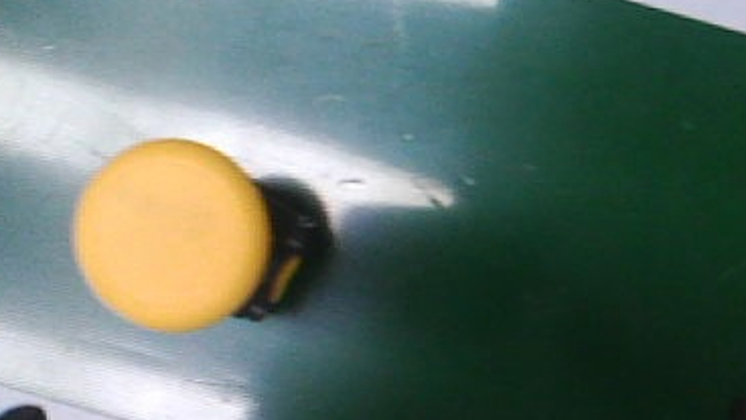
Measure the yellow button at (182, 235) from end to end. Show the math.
Physical size ≈ 3.6 cm
Endpoints: (76, 235), (270, 235)
Size in the image = 270 - 76 = 194 px
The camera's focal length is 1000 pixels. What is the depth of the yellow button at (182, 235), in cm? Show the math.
Depth = focal length * physical size / size in the image = 1000 * 3.6 / 194 = 18.6 cm
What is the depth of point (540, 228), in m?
0.268
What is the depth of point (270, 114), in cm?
27.0
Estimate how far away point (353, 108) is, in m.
0.269
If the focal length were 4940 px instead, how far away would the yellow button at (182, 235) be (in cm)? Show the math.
Depth = focal length * physical size / size in the image = 4940 * 3.6 / 194 = 91.7 cm
